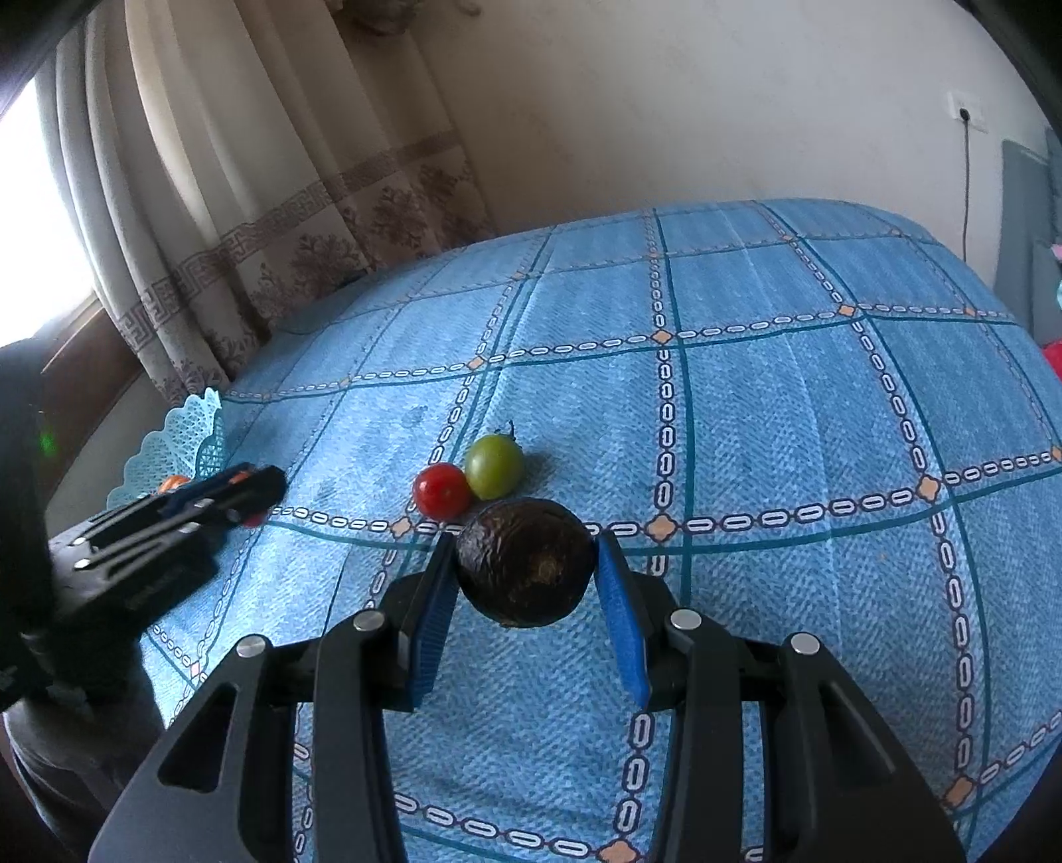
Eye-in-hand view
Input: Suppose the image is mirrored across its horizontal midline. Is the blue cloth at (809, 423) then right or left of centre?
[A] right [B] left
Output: [A] right
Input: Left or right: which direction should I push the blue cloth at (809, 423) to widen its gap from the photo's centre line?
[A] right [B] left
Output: [A] right
